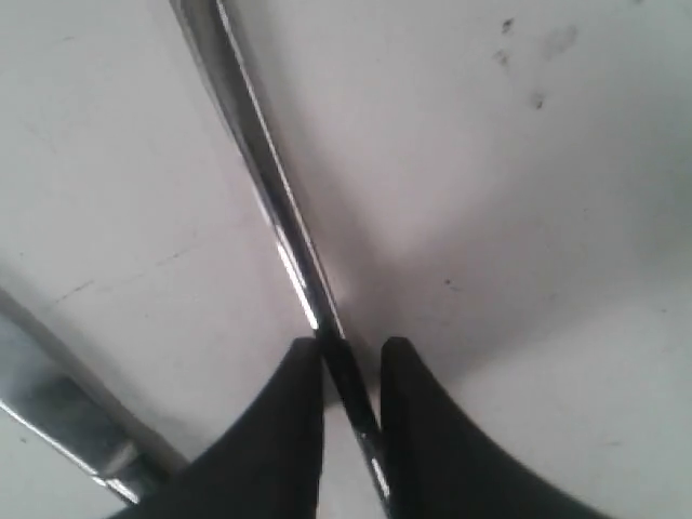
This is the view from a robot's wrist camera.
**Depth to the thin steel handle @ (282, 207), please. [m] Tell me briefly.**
Measured from the camera, the thin steel handle @ (282, 207) is 0.112 meters away.

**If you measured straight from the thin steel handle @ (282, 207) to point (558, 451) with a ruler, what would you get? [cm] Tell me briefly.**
The direct distance between the thin steel handle @ (282, 207) and point (558, 451) works out to 9.4 centimeters.

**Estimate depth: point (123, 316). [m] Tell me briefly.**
Seen from the camera, point (123, 316) lies at a depth of 0.120 meters.

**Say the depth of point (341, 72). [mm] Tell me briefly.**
Point (341, 72) sits 116 millimeters from the camera.

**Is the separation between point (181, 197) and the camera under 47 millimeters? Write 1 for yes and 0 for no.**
0

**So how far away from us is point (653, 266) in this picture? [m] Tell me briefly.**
Looking through the camera, point (653, 266) is about 0.134 meters away.

